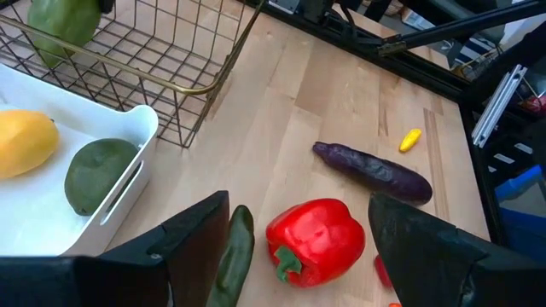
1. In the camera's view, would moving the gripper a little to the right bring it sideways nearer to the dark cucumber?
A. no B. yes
A. no
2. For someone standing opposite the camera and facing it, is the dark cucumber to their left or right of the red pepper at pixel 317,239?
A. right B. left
A. right
